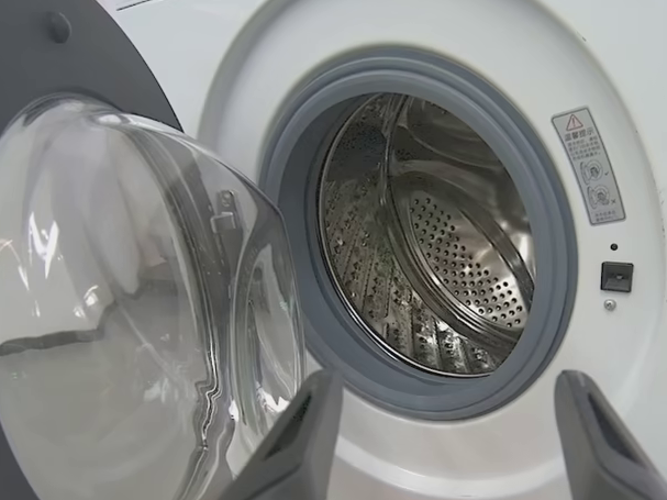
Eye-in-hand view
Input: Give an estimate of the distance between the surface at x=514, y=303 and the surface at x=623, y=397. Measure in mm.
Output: About 397mm apart.
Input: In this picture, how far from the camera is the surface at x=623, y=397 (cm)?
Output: Approximately 36.7cm.
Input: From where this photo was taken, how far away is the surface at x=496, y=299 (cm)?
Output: Roughly 78.2cm from the viewpoint.
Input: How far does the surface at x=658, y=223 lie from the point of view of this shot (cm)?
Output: About 32.6cm from the camera.
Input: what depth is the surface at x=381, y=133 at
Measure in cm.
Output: Estimated at 74.4cm.
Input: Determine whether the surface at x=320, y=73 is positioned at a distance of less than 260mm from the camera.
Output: Nope.
